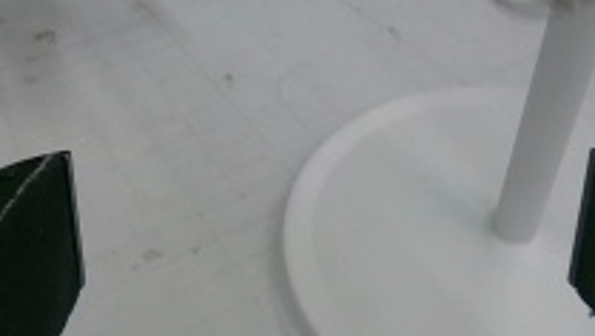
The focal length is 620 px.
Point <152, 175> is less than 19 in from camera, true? Yes
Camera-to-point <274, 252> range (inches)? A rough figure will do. It's 11 in away.
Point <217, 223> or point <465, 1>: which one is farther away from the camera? Point <465, 1> is more distant.
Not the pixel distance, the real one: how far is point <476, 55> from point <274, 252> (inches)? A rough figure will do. About 8 in apart.
